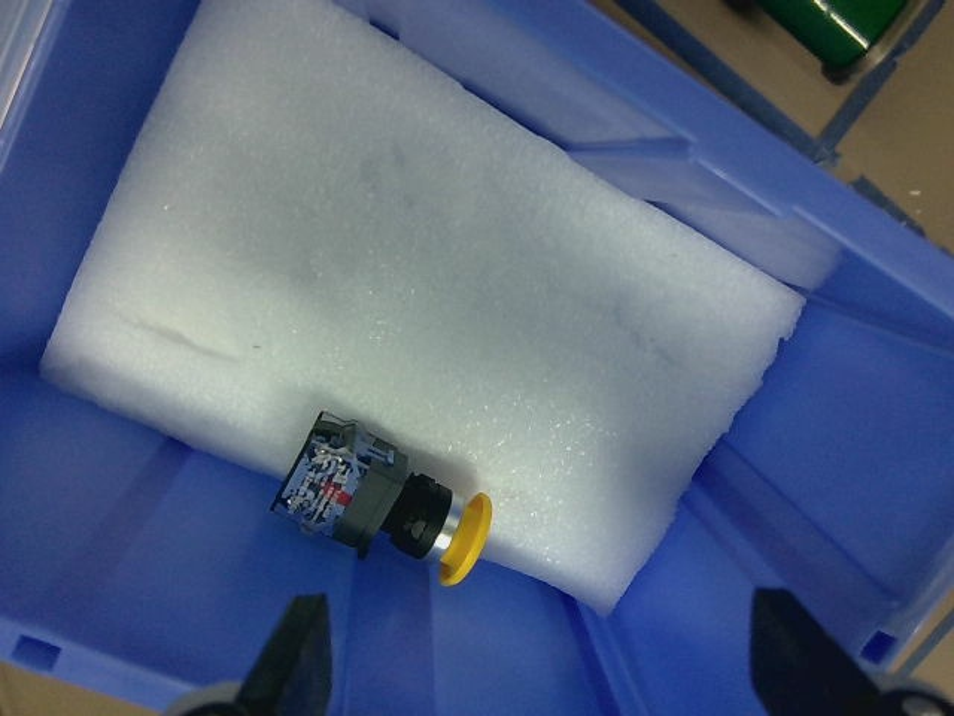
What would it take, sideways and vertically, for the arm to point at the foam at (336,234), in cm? 6.7 cm to the left and 9.4 cm up to line up with the foam.
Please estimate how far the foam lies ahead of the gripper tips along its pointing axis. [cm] That'd be 10.7 cm.
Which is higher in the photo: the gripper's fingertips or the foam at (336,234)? The foam at (336,234) is higher in the photo.
